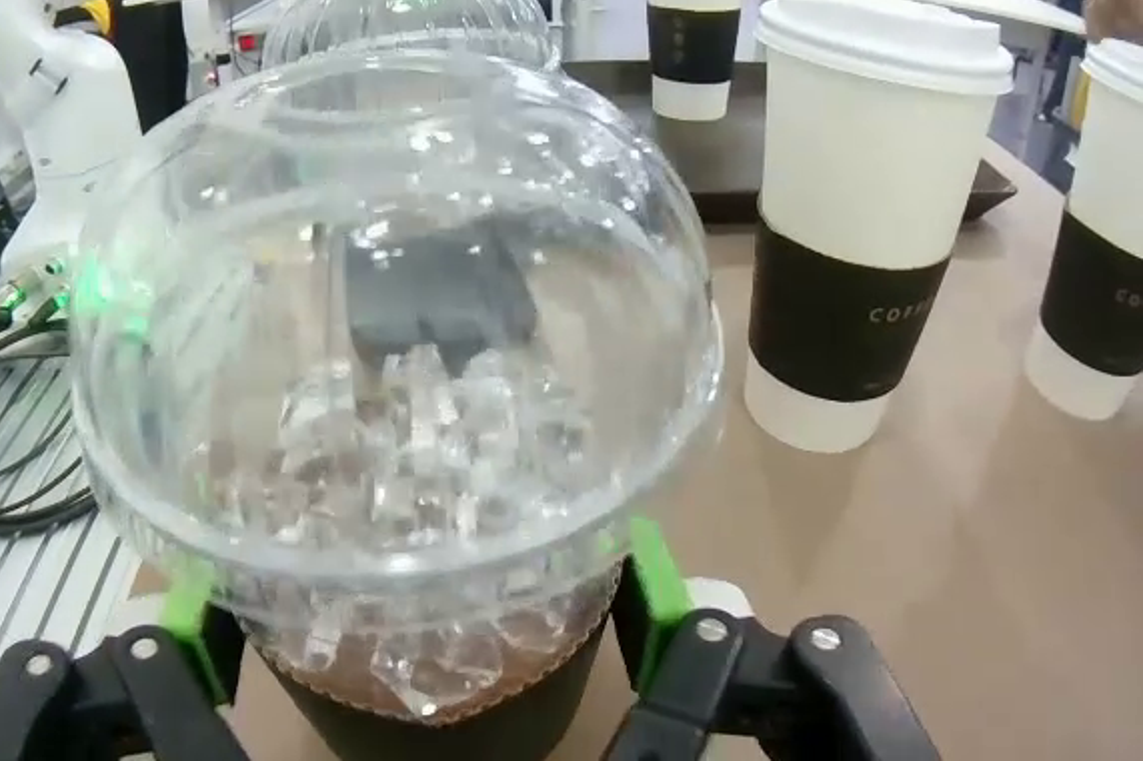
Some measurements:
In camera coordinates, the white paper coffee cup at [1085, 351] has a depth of twenty-five centimetres.
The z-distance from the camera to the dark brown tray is fifty centimetres.
